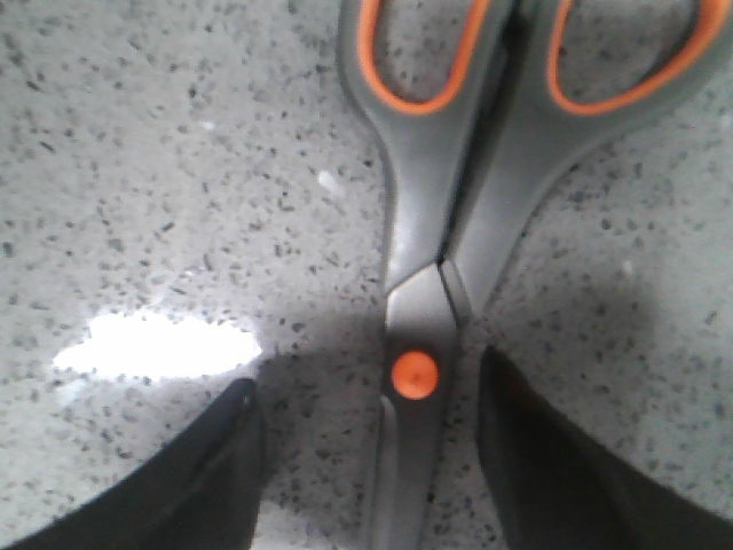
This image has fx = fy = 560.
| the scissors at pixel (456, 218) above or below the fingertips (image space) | above |
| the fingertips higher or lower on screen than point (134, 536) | higher |
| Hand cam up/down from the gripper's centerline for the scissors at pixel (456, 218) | up |
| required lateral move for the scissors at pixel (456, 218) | right |
